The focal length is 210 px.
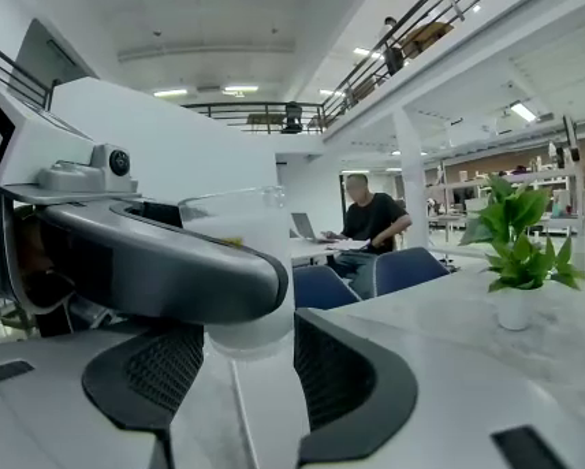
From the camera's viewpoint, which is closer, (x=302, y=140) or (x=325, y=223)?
(x=302, y=140)

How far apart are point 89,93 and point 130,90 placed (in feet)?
2.523

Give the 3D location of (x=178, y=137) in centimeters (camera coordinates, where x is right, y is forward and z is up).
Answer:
(-166.3, 254.1, 144.1)

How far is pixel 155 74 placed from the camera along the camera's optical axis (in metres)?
4.526

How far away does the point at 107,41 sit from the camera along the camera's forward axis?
8.394ft

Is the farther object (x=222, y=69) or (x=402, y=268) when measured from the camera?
(x=222, y=69)

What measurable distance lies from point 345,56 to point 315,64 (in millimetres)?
1180

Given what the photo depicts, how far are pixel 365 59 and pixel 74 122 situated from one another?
5339 mm

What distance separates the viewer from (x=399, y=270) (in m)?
0.806

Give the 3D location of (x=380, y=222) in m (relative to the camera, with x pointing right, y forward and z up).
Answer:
(0.742, 1.739, 0.091)

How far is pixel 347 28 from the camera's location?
350.6 cm

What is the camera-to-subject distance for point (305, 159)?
6.066 metres

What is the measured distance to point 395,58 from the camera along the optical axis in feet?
8.544

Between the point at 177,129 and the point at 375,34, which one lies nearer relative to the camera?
the point at 177,129

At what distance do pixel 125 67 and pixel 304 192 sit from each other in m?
6.944

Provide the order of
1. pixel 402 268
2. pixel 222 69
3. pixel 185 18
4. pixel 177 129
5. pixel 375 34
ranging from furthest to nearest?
pixel 222 69
pixel 375 34
pixel 185 18
pixel 177 129
pixel 402 268

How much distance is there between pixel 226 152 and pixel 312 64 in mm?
4516

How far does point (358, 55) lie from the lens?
5.034m

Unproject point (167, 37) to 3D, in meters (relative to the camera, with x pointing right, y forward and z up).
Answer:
(-3.153, 3.431, 5.389)

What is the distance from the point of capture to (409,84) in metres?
2.383

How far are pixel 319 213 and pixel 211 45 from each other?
241.89 inches

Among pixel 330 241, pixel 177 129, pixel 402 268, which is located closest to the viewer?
pixel 402 268

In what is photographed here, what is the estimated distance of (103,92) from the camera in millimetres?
1907
